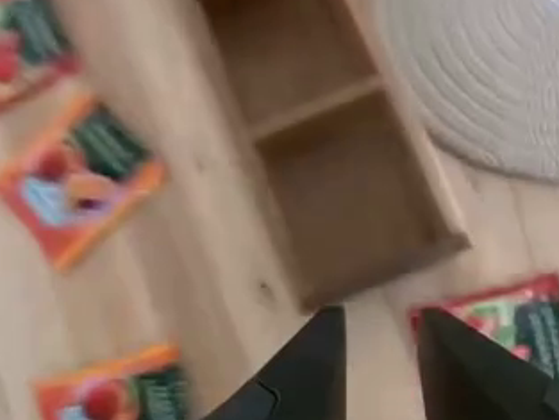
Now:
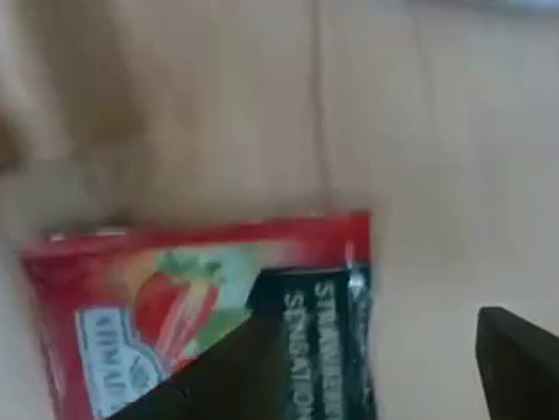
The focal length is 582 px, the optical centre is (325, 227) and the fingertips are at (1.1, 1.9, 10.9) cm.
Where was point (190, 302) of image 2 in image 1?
[488, 325]
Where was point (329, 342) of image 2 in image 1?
[554, 335]
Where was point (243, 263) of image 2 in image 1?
[507, 304]
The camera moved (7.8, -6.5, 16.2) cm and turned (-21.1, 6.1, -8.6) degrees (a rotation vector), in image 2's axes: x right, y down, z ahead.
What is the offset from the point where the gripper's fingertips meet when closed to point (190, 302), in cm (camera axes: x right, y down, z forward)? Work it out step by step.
In image 1: (488, 325)
Lens distortion: small
Corrected for the turn = (488, 325) rotated by (21.1, -6.1, 8.6) degrees = (422, 127)
Shift in x = 422 − 190 = 232 px
Pixels from centre = 422 − 325 = 97 px
Depth = (focal length × move right − pixels from centre × move ahead) ÷ shift = (582 × 7.8 − 97 × 16.2) ÷ 232 = (4539.6 − 1571.4) ÷ 232 = 2968.2 ÷ 232 = 12.8 cm
Right of the camera = (x − centre x) × depth ÷ focal length = (190 − 325) × 12.8 ÷ 582 = -3.0 cm
Down from the camera = (y − centre y) × depth ÷ focal length = (302 − 227) × 12.8 ÷ 582 = 1.6 cm
From the fingertips = (right, down, depth) − fingertips = (-3.0, 1.6, 12.8) − (1.1, 1.9, 10.9) = (-4.1, -0.3, 1.9) cm
Would closing now pinch that exact spot? no
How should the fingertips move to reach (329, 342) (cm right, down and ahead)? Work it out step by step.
In image 1: (554, 335)
Lens distortion: small
Corrected for the turn = (554, 335) rotated by (21.1, -6.1, 8.6) degrees = (481, 146)
Shift in y = 146 − 342 = -196 px
Pixels from centre = 146 − 227 = -81 px
Depth = (focal length × move down − pixels from centre × move ahead) ÷ shift = (582 × (-6.5) − (-81) × 16.2) ÷ (-196) = (-3783 − (-1312.2)) ÷ (-196) = -2470.8 ÷ (-196) = 12.6 cm
Right of the camera = (x − centre x) × depth ÷ focal length = (329 − 325) × 12.6 ÷ 582 = 0.1 cm
Down from the camera = (y − centre y) × depth ÷ focal length = (342 − 227) × 12.6 ÷ 582 = 2.5 cm
From the fingertips = (right, down, depth) − fingertips = (0.1, 2.5, 12.6) − (1.1, 1.9, 10.9) = (-1.0, 0.6, 1.7) cm
Would closing now pinch that exact spot? maybe
